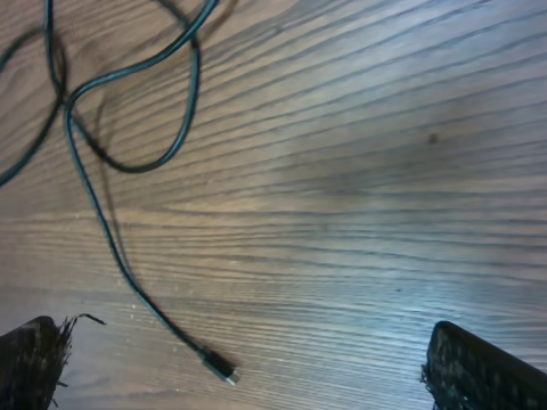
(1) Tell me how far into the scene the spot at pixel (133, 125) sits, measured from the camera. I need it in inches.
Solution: 9.8 inches
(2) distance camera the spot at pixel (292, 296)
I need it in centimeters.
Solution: 24.0 centimeters
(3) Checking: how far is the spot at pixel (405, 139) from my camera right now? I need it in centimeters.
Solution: 19.0 centimeters
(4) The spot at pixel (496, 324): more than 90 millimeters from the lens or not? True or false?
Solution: true
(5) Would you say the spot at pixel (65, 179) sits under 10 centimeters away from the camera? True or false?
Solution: false
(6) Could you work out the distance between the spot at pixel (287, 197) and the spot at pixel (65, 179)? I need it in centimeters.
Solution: 19.0 centimeters
